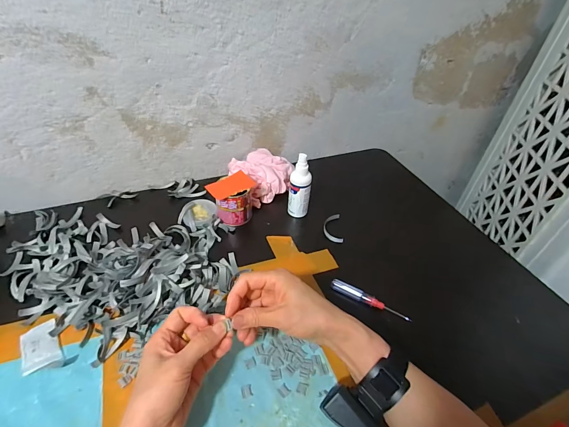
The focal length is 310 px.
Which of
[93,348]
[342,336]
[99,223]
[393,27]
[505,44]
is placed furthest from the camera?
[505,44]

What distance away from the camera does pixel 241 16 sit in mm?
510

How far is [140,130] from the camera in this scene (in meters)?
0.566

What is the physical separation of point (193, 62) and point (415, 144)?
2.116ft

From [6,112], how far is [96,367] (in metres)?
0.411

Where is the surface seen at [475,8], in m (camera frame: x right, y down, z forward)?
(0.412, -0.442, 0.664)

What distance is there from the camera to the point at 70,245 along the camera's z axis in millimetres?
502

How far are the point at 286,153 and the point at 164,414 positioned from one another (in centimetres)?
55.9

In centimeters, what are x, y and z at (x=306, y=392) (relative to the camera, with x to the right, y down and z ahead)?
(2.6, 21.4, 37.2)

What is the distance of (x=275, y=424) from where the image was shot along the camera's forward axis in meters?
0.345

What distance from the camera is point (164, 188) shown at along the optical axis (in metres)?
0.646

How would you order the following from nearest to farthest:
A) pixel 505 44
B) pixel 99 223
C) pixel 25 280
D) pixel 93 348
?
pixel 93 348 → pixel 25 280 → pixel 99 223 → pixel 505 44

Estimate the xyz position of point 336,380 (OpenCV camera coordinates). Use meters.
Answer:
(0.064, 0.205, 0.383)

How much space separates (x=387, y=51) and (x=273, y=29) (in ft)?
0.865

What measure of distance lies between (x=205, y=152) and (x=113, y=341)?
1.269 feet

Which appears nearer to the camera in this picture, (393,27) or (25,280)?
(25,280)

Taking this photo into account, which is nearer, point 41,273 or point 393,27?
point 41,273

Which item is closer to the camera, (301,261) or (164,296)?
(164,296)

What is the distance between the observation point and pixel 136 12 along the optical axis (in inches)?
17.86

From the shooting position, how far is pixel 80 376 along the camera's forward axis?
36.8cm

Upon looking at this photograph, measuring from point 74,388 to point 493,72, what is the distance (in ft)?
3.507

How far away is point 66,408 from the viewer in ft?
1.131

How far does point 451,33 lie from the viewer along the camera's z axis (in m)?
0.677
